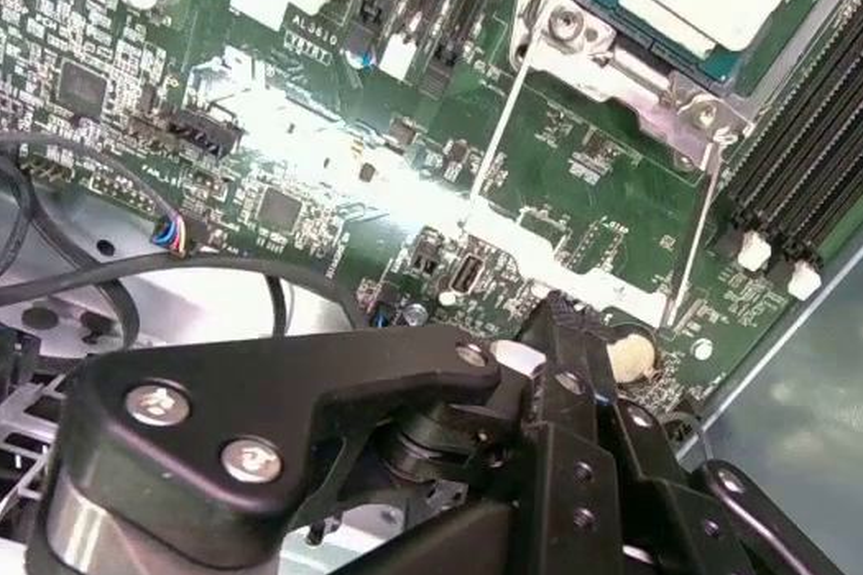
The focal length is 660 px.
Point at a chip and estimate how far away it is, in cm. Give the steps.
Pixel: (81, 87)
Endpoints: (75, 113), (87, 69)
Size in pixels = √((87 − 75)² + (113 − 69)²) = 46 px
Physical size ≈ 1.3 cm
Distance from the camera = focal length × physical size / size in pixels = 660 × 1.3 / 46 = 18.7 cm
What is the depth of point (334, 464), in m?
0.10
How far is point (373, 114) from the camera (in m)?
0.18
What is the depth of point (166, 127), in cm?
17.4
